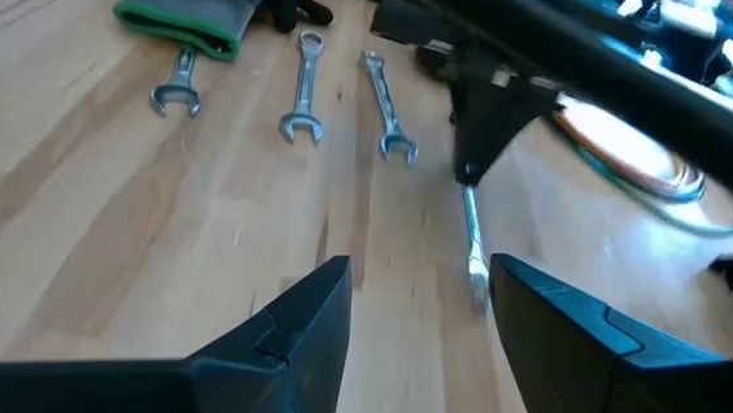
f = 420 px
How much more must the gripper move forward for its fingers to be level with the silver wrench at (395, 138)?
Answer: 0.219 meters.
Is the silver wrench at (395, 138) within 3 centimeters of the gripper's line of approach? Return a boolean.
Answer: True
